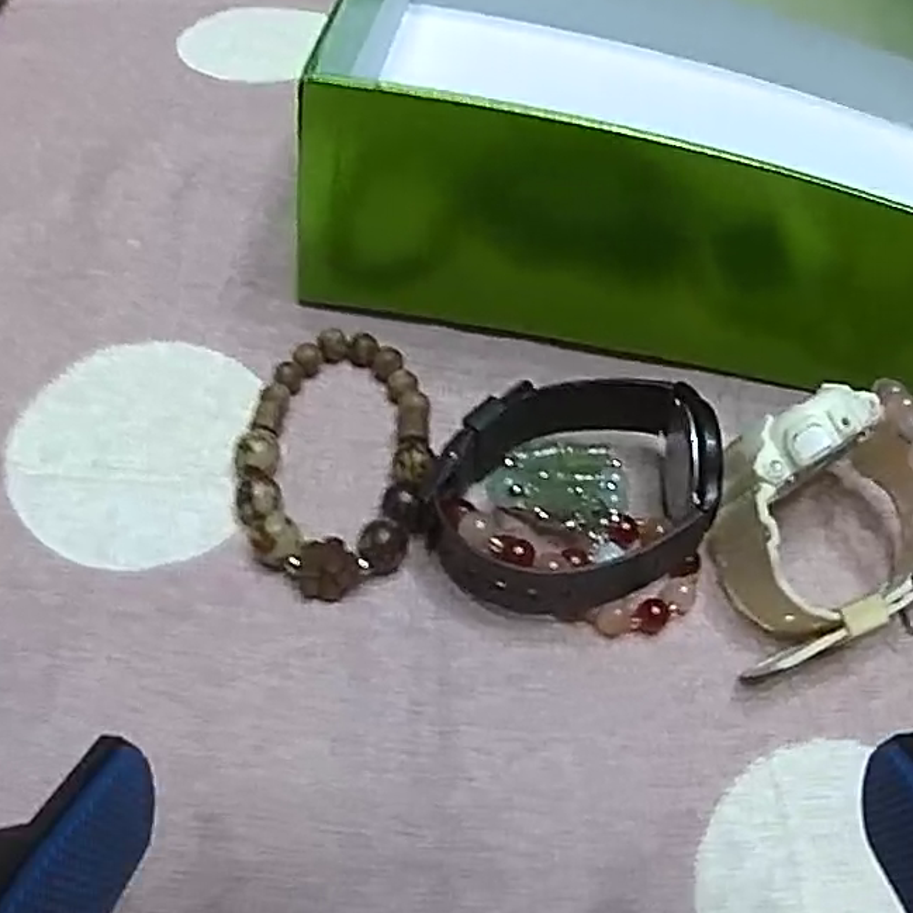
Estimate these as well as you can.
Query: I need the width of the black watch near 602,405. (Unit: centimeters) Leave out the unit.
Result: 6.5
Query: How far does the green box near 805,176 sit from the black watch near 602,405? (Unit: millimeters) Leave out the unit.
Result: 76
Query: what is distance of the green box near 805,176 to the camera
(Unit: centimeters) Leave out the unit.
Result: 18.7
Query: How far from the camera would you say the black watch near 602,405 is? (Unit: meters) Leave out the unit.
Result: 0.213
